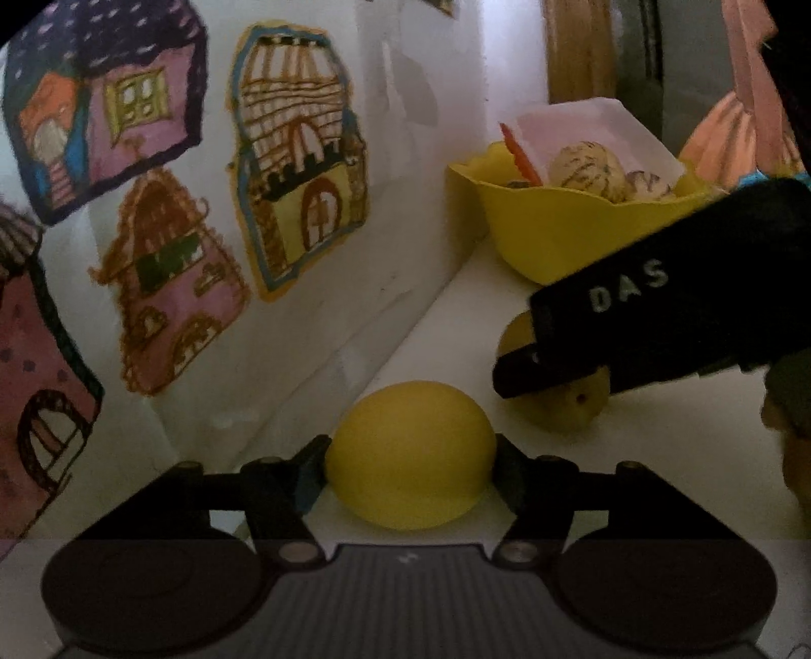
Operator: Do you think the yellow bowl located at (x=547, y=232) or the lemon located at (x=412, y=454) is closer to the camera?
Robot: Closer: the lemon
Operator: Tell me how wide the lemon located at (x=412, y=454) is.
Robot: About 2.2 inches.
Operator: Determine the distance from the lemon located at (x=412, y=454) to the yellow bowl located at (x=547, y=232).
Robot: Roughly 6.9 inches.
